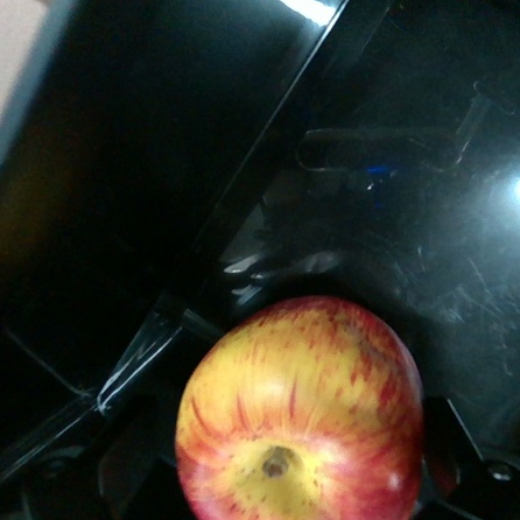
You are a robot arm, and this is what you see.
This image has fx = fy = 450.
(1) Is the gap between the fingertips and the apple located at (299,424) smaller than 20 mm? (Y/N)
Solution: N
